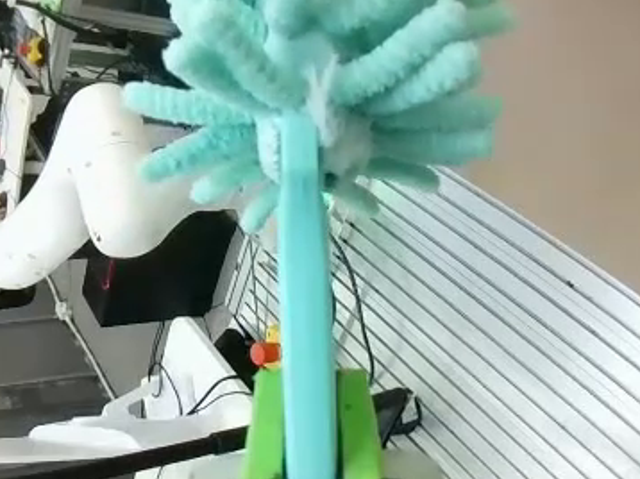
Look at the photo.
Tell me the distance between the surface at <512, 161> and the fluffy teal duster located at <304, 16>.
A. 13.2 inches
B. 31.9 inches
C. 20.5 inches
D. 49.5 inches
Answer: C
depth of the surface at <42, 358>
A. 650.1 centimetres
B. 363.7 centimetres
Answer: B
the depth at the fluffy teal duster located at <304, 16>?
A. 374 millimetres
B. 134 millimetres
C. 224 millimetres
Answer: B
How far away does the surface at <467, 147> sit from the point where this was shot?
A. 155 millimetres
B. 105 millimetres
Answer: A
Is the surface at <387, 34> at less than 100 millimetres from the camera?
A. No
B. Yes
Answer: A
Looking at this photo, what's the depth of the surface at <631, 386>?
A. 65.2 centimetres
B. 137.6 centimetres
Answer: A
